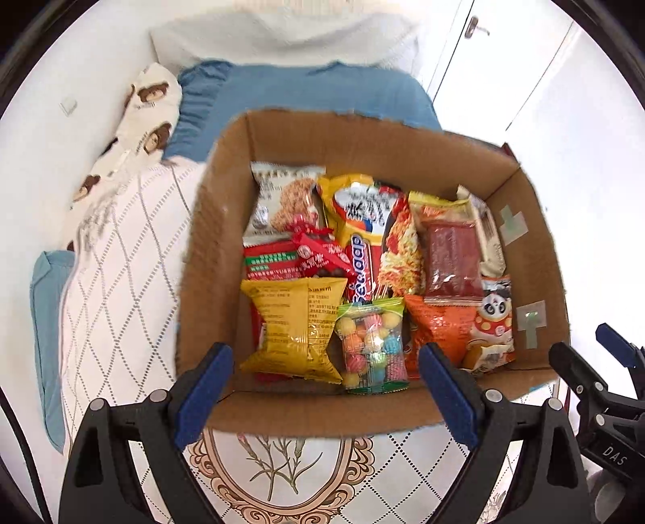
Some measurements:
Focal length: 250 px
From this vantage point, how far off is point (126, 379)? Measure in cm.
21.4cm.
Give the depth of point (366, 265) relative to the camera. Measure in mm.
222mm.
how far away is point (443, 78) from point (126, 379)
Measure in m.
1.944m.
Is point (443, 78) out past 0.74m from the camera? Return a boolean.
True
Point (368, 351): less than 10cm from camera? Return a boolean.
False
